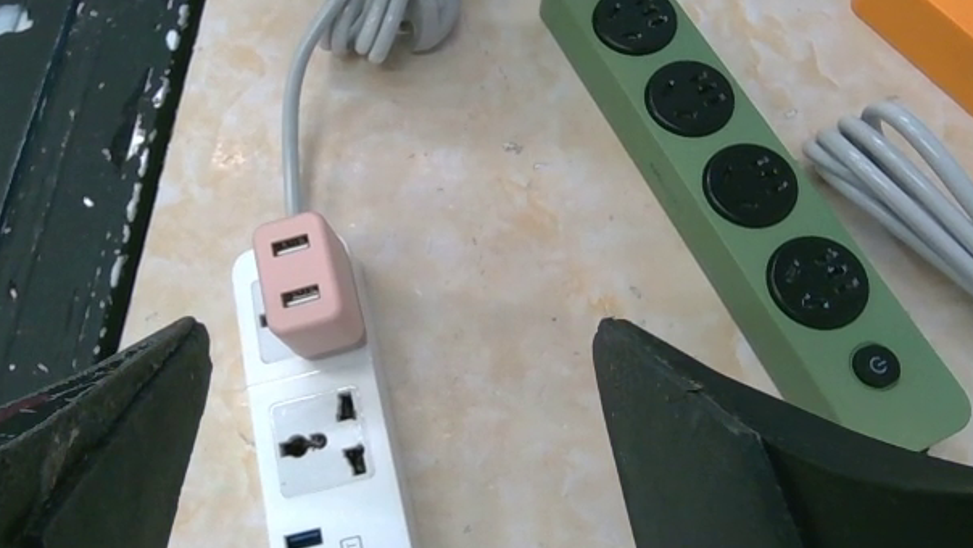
Query: True or false: from the camera, it is false that the green power strip is left of the plug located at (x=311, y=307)?
Result: true
Query: With the camera looking straight north, which compass direction, east or west, leads from the plug toward the green power strip?
Result: east
